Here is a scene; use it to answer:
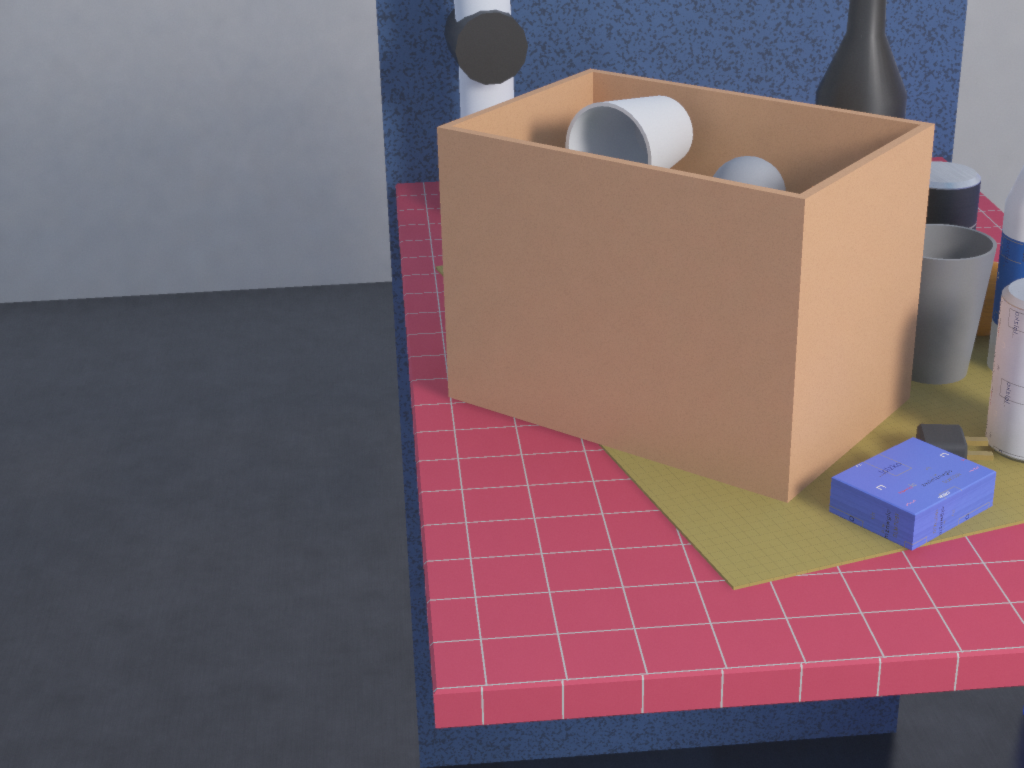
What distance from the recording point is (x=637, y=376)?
1.16 metres

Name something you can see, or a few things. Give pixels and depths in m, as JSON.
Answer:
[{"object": "box", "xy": [912, 492], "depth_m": 1.070}]

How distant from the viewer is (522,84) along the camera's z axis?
1.75m

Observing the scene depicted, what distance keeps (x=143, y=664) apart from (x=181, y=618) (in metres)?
0.12

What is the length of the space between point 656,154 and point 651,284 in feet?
0.43

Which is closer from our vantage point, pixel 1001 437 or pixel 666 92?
pixel 1001 437

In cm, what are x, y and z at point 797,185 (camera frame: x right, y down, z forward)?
(22.0, -15.3, 124.5)

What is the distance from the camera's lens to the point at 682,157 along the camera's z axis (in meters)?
1.27

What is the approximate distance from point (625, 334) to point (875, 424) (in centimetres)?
21.3

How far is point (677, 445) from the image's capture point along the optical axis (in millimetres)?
1158

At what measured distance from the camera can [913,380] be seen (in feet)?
4.23

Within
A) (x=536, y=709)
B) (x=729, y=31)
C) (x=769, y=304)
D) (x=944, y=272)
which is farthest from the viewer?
(x=729, y=31)

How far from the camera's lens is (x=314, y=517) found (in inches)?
107.08

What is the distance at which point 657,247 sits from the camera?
110.6 cm

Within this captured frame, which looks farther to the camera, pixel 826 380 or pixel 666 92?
pixel 666 92

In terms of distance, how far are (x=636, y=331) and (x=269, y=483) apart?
177.7cm

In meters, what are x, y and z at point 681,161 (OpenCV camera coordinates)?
(0.136, -0.179, 1.301)

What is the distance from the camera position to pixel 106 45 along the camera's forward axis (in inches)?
133.96
